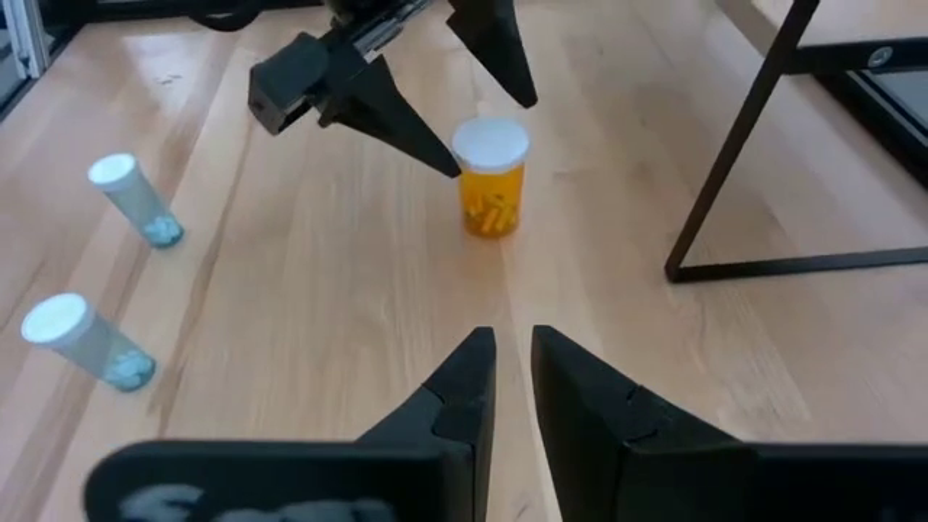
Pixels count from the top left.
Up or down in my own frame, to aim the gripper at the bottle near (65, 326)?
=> down
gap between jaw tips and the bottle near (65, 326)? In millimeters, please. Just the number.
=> 215
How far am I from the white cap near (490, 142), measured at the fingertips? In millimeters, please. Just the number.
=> 183
